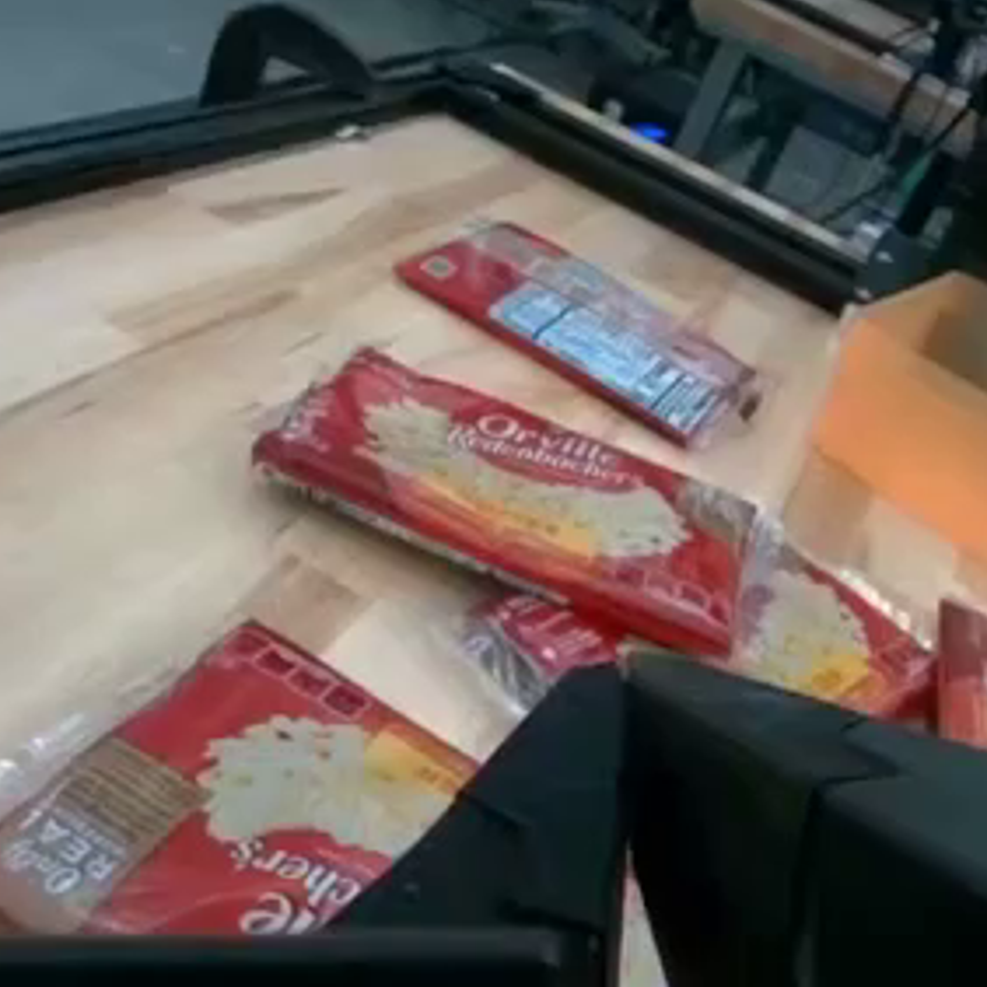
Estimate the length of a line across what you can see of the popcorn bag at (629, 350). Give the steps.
True size: about 17.0 cm
Edges: (445, 241), (743, 418)
Size in pixels = sqrt((743 - 445)^2 + (418 - 241)^2) = 347 px
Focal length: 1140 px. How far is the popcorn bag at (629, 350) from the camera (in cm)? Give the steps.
Distance = focal length * true size / size in pixels = 1140 * 17.0 / 347 = 55.9 cm
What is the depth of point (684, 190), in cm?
77.3
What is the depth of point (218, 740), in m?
0.275
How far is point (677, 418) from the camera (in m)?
0.507
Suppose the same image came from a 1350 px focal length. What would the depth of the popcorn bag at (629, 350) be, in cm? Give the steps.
Distance = focal length * true size / size in pixels = 1350 * 17.0 / 347 = 66.1 cm
